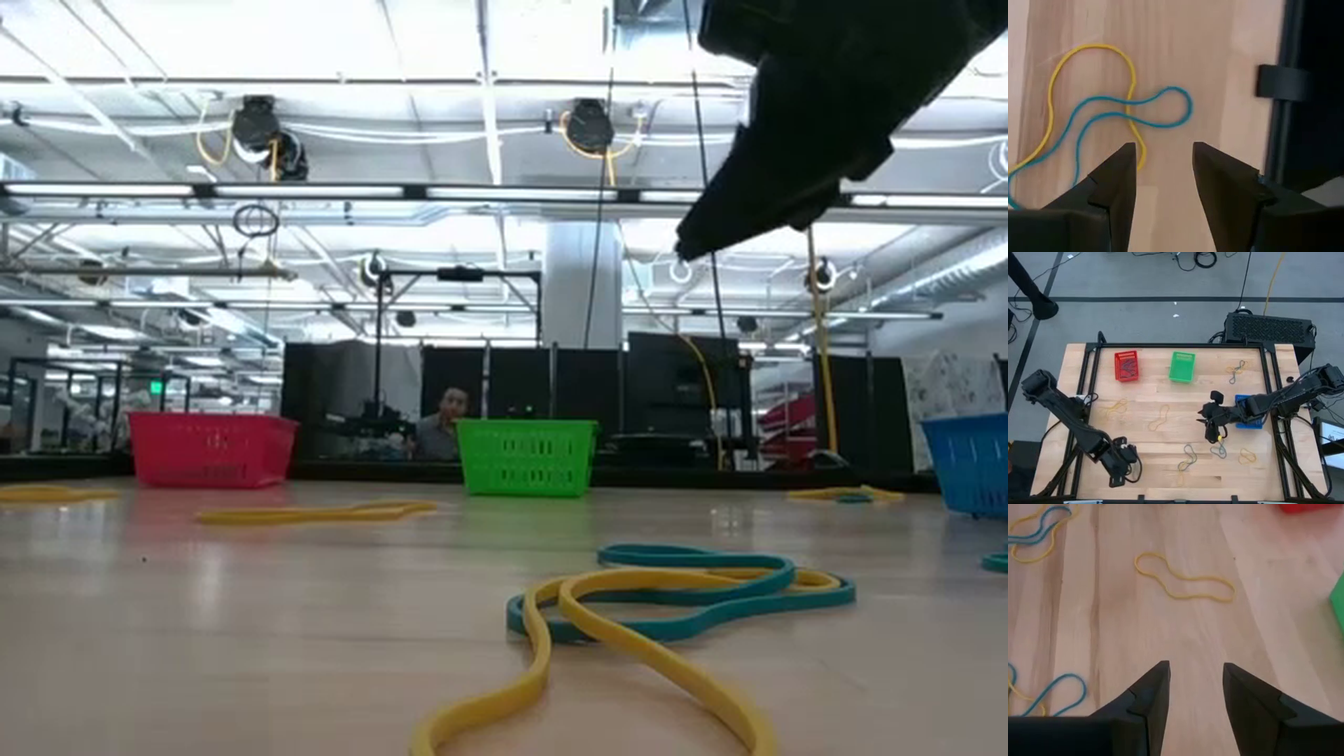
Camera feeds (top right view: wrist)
Is the black frame rail at (1280, 85) on the gripper's right or left side?
Answer:
Right, that's it.
The black frame rail at (1280, 85) is how far from the camera?
Answer:
19.4 cm or so.
